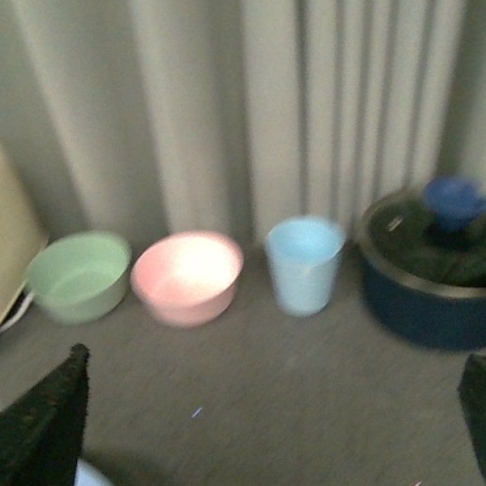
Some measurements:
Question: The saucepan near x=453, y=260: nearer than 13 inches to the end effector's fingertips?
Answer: nope

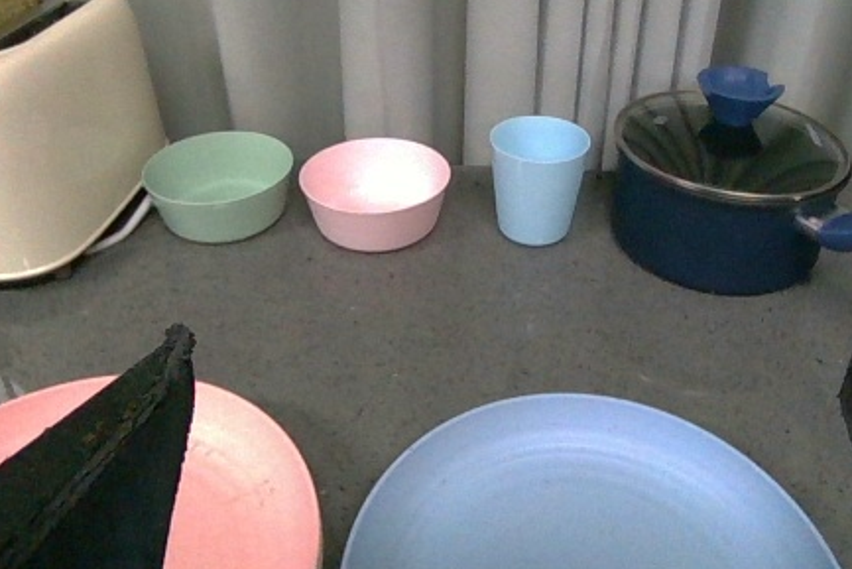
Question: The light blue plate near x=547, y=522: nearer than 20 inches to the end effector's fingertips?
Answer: yep

